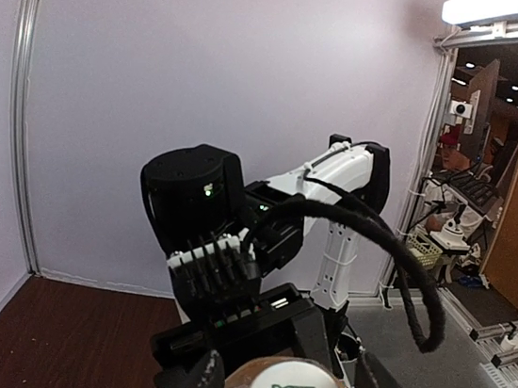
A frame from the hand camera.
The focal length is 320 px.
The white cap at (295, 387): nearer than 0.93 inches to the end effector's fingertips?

Yes

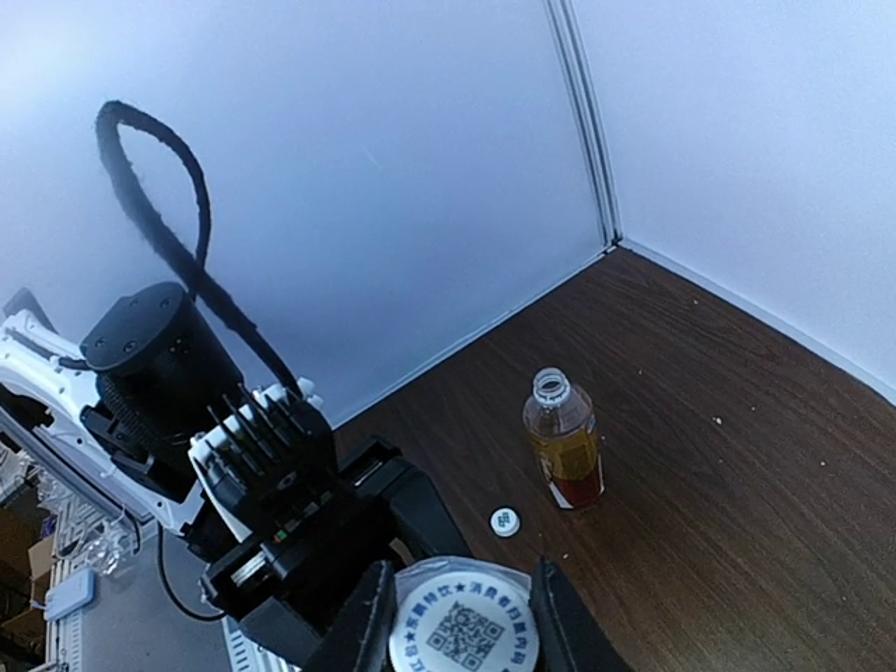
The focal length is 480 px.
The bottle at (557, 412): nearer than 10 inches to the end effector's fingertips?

No

